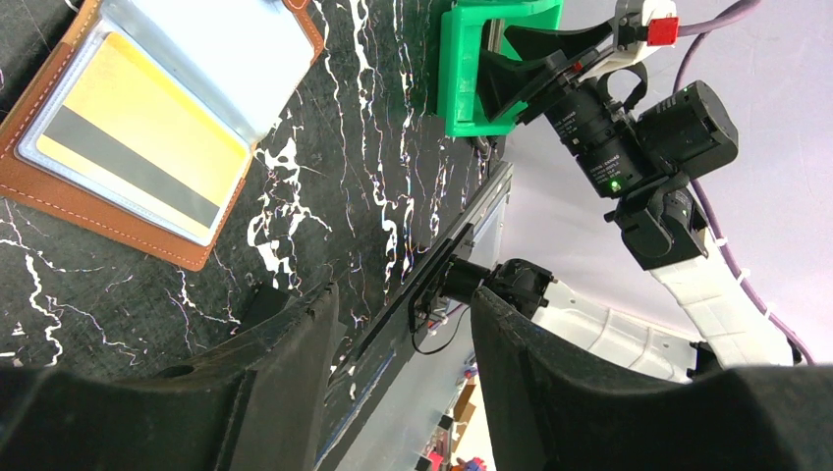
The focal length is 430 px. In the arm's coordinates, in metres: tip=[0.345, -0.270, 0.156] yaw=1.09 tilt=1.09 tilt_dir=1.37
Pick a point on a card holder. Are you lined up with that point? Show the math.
Card holder: at (43, 191)
Where the gripper would land if it went straight down: (168, 202)
Gap right in the image ≈ -0.040 m
Gap up in the image ≈ 0.023 m
Image right, in the arm's axes = (cos(yaw), sin(yaw)) = (cos(1.09), sin(1.09)) = (0.462, 0.887)
Image up, in the arm's axes = (-sin(yaw), cos(yaw)) = (-0.887, 0.462)
Move = gap right × image right + gap up × image up = -0.040 × (0.462, 0.887) + 0.023 × (-0.887, 0.462) = (-0.039, -0.025) m
Target = tip + move = (0.345, -0.270) + (-0.039, -0.025) = (0.306, -0.295) m
Length of the move = √((-0.039)² + (-0.025)²) = 0.046 m
Lined up (within 0.02 m)? 0.046 ≥ 0.02, so no
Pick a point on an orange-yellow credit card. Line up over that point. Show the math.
Orange-yellow credit card: at (138, 147)
Where the gripper would land if it went straight down: (168, 202)
Gap right in the image ≈ -0.003 m
Gap up in the image ≈ 0.028 m
Image right, in the arm's axes = (cos(yaw), sin(yaw)) = (cos(1.09), sin(1.09)) = (0.462, 0.887)
Image up, in the arm's axes = (-sin(yaw), cos(yaw)) = (-0.887, 0.462)
Move = gap right × image right + gap up × image up = -0.003 × (0.462, 0.887) + 0.028 × (-0.887, 0.462) = (-0.026, 0.010) m
Target = tip + move = (0.345, -0.270) + (-0.026, 0.010) = (0.319, -0.260) m
Length of the move = √((-0.026)² + 0.010²) = 0.028 m
Lined up before the move (within 0.02 m)? 0.028 ≥ 0.02, so no
